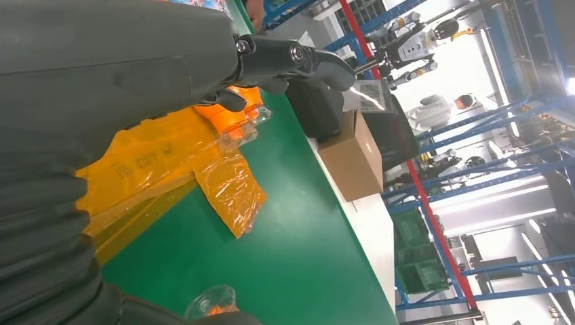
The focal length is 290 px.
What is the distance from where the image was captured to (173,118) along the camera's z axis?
41.2 cm
